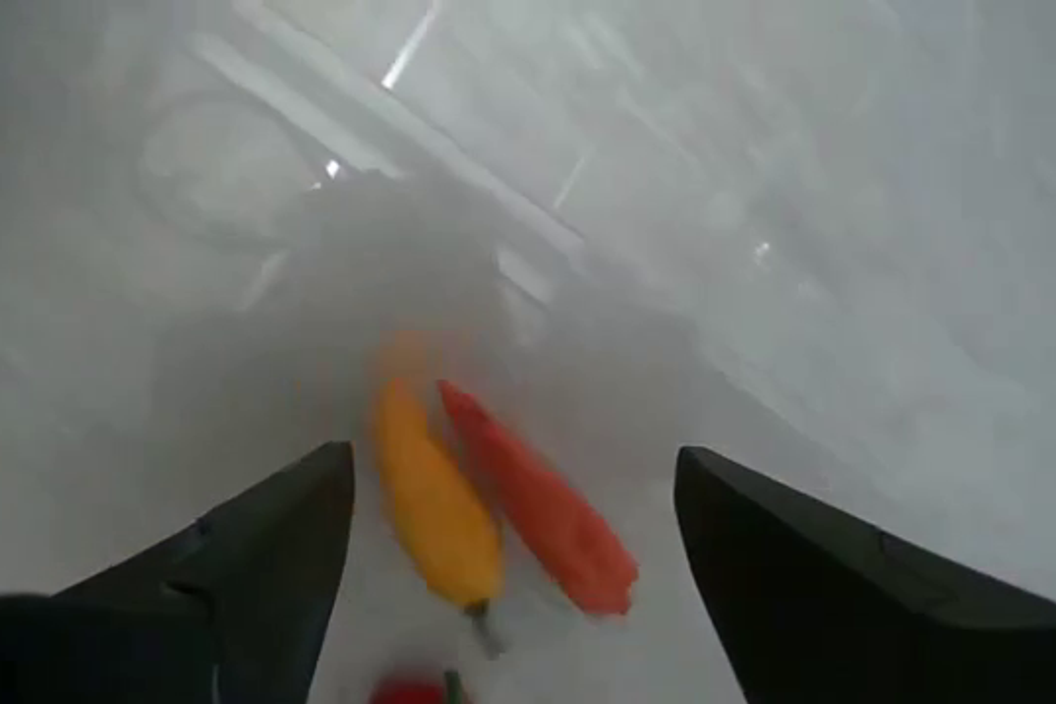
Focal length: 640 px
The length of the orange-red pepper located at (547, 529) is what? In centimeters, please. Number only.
6.0

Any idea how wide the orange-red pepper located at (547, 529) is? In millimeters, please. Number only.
14

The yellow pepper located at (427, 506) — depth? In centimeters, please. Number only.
11.2

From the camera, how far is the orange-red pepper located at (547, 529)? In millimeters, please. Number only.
121

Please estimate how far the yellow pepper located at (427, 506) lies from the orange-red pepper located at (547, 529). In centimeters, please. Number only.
2.5

